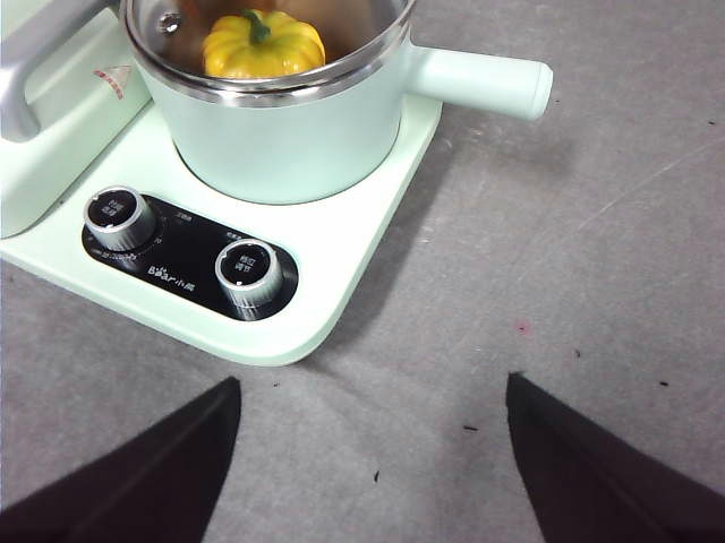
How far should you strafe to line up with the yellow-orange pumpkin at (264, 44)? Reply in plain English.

Measured sideways from the fingers, the position of the yellow-orange pumpkin at (264, 44) is 6.6 cm to the left.

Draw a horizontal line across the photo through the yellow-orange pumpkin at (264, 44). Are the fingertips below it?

Yes.

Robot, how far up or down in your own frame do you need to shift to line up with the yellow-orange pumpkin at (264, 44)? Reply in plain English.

Measured in the wrist cam image, the yellow-orange pumpkin at (264, 44)'s vertical distance from the end effector's aim line is 8.7 cm up.

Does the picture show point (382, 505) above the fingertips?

No.

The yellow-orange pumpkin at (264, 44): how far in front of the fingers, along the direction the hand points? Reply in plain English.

The forward distance from the fingertips along the gripper's axis to the yellow-orange pumpkin at (264, 44) is 23.9 cm.

